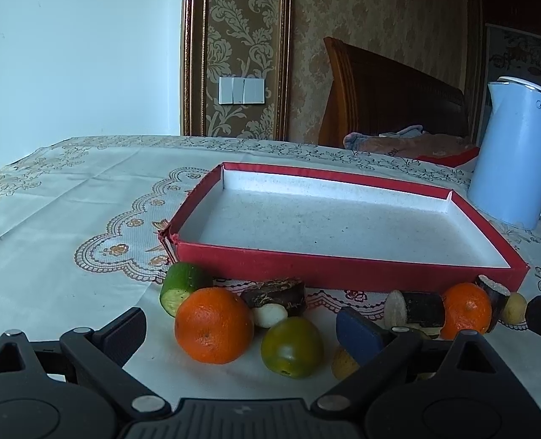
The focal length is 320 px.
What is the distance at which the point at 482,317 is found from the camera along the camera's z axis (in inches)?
6.67

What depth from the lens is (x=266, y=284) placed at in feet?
0.636

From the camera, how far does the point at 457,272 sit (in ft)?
0.722

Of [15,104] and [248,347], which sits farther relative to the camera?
[15,104]

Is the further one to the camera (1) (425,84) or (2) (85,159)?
(1) (425,84)

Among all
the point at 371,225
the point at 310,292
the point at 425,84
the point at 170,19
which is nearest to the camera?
the point at 310,292

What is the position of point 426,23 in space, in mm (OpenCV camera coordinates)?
(1064, -1305, 1620)

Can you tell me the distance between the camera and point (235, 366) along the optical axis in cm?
16.4

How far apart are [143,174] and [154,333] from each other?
313 mm

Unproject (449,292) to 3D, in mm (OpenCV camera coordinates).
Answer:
(127, 49, 193)

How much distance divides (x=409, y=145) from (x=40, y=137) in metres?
1.360

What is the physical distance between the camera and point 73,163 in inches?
18.81

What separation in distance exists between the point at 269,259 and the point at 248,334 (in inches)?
2.66

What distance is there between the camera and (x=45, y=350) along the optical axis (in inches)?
2.90

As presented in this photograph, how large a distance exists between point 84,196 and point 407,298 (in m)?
0.377

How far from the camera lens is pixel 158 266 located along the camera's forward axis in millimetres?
240

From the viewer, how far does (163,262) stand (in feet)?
0.803

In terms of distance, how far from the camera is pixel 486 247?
0.294 metres

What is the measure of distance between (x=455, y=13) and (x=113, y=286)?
9.598 feet

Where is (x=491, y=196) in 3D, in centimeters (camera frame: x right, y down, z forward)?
(36.3, -4.1, 42.4)

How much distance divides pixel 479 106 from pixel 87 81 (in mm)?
3452

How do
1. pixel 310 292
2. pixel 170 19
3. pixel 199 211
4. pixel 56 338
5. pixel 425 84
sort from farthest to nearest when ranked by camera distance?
1. pixel 425 84
2. pixel 170 19
3. pixel 199 211
4. pixel 310 292
5. pixel 56 338

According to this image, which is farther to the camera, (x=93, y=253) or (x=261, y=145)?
(x=261, y=145)
